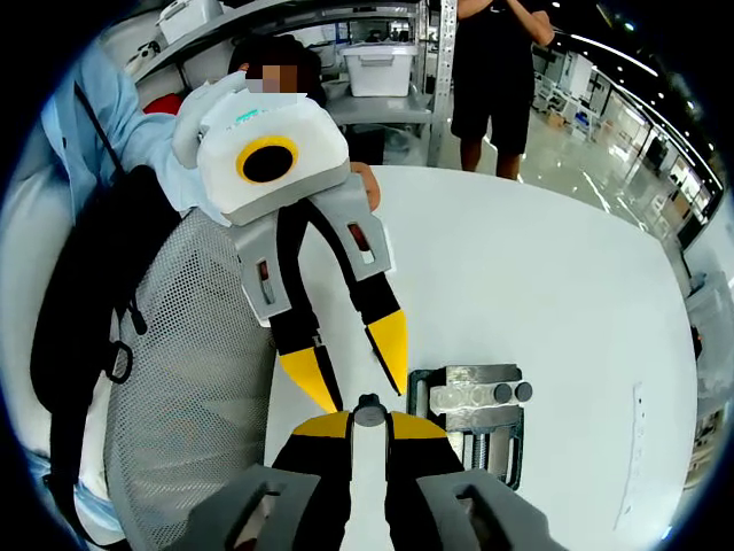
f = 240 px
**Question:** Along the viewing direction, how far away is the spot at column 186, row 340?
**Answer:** 20.9 cm

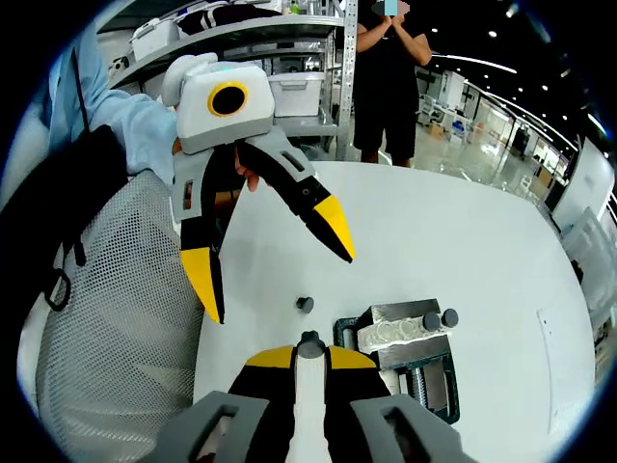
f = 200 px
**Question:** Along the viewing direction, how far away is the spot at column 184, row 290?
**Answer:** 22.8 cm

